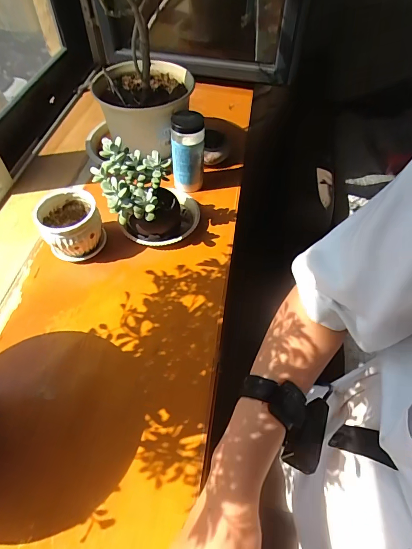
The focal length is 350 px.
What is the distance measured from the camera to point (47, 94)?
2.917ft

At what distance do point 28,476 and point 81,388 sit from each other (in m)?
0.12

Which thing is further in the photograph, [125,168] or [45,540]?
[125,168]

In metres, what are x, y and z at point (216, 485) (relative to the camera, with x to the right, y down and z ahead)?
(0.009, 0.185, 0.304)

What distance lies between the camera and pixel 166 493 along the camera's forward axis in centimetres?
41.7

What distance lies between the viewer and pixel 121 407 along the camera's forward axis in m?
0.48

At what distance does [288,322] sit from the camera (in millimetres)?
361

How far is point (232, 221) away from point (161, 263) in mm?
171

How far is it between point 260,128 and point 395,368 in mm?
1019

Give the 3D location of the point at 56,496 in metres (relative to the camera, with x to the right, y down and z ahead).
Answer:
(-0.177, 0.264, 0.413)

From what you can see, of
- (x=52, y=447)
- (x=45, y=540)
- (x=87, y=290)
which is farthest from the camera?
(x=87, y=290)

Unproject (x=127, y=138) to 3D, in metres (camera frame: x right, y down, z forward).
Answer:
(-0.165, -0.287, 0.732)

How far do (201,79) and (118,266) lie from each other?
634 mm

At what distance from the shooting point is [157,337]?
0.54m

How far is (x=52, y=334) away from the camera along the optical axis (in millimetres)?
541

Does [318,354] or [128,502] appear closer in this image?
[318,354]

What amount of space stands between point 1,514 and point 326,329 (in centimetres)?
42.1

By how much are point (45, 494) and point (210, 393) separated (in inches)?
9.13

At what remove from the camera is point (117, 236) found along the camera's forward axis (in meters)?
0.65

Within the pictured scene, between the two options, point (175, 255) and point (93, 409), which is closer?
point (93, 409)

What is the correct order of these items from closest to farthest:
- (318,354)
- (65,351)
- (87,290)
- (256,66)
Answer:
(318,354), (65,351), (87,290), (256,66)

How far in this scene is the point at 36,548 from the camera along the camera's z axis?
0.39m

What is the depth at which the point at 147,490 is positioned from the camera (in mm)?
418
